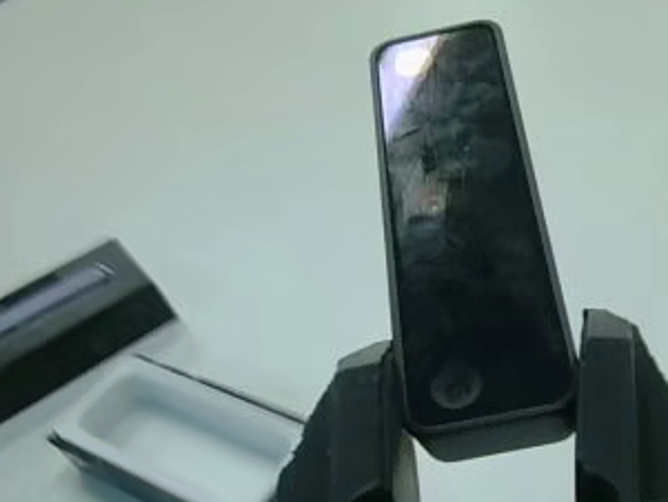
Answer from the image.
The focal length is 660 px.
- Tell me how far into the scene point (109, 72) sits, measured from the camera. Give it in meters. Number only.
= 0.64
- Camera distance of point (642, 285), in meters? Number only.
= 0.29
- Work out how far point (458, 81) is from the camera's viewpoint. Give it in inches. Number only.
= 5
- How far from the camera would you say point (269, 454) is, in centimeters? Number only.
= 26
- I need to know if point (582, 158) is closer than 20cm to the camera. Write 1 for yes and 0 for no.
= 0
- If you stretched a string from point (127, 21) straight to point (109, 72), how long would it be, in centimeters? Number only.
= 11
